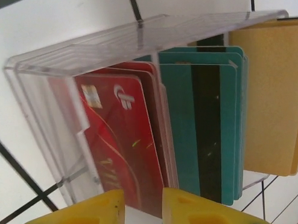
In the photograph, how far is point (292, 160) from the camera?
13.4 cm

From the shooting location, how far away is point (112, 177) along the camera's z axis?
0.399 ft

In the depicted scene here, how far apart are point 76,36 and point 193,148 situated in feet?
0.28

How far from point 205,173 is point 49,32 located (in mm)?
110

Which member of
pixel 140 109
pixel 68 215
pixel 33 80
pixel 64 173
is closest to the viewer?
pixel 68 215

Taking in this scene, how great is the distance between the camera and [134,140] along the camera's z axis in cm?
10.2

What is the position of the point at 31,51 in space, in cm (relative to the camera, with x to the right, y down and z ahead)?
(-5.7, -2.9, 11.2)

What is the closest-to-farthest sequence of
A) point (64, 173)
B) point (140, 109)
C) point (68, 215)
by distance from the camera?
point (68, 215), point (140, 109), point (64, 173)

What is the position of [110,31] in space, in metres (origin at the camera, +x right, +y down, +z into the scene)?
(-0.021, -0.044, 0.129)

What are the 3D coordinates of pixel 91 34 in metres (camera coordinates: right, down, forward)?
(-0.030, -0.041, 0.126)

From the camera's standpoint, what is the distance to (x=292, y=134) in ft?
0.41

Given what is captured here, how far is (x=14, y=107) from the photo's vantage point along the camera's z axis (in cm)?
11.6

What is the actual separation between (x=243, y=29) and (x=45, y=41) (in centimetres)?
9.4

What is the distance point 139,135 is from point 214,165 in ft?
0.17

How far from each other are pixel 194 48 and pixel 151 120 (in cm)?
3.7

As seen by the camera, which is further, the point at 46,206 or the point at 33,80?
the point at 46,206

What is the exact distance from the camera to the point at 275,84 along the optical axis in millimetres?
116

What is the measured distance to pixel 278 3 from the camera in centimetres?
20.4

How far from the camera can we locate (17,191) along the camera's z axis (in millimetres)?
131

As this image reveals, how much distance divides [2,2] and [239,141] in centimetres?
12.4

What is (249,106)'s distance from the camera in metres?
0.13

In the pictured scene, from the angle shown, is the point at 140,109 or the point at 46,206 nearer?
the point at 140,109

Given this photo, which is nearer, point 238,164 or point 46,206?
point 238,164
